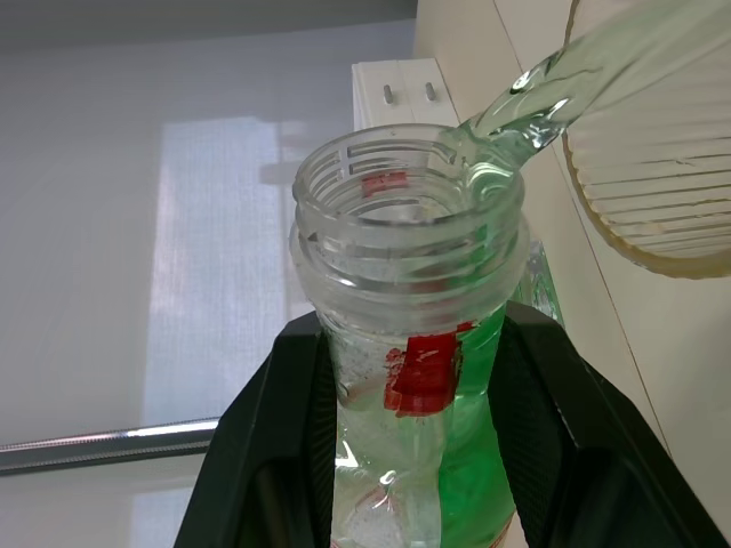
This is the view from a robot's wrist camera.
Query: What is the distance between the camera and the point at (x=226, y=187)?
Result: 0.885 meters
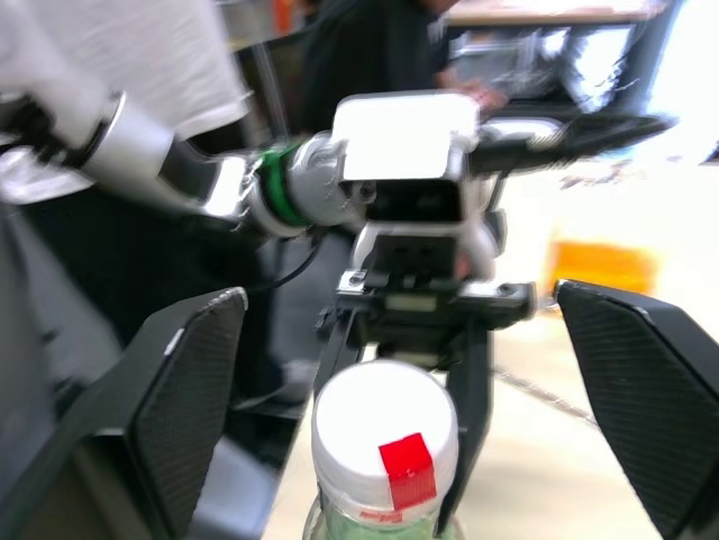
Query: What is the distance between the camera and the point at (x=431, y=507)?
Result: 0.112 meters
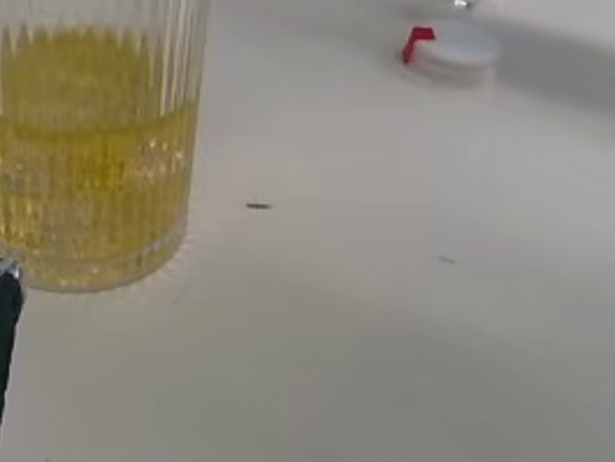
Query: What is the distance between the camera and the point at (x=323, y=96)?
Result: 0.357 meters
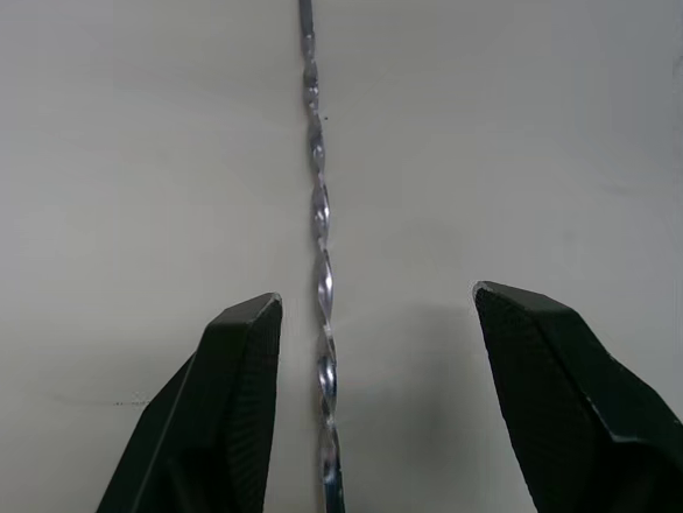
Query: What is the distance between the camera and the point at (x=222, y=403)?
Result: 0.061 meters
